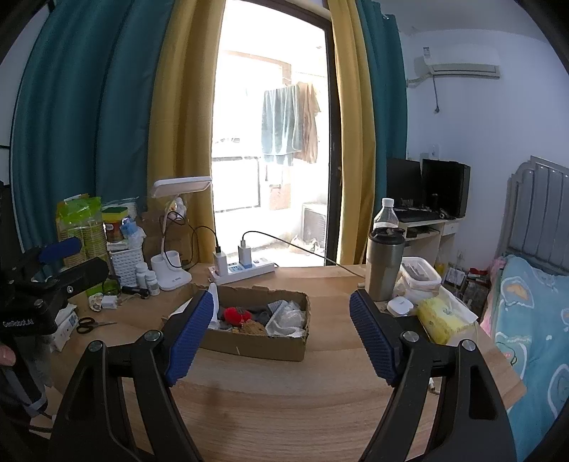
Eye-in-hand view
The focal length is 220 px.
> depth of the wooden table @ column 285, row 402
9.7 inches
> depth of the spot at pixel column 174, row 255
23.4 inches
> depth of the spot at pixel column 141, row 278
19.0 inches
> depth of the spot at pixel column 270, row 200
85.2 inches
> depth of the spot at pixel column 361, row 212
44.7 inches
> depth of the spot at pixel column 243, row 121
73.0 inches
